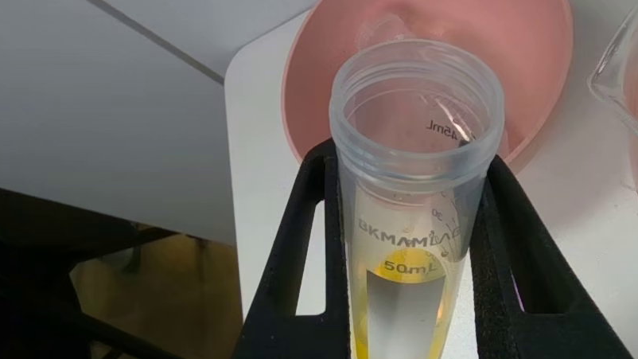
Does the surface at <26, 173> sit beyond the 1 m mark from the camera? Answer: No.
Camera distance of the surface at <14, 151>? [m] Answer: Maybe 0.573 m.
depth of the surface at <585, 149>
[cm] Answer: Looks like 26.4 cm.
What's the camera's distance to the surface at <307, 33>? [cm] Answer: Looks like 29.2 cm.
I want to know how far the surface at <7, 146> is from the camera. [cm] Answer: It's 55.9 cm away.
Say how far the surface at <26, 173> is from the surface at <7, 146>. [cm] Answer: Straight line: 8.4 cm.
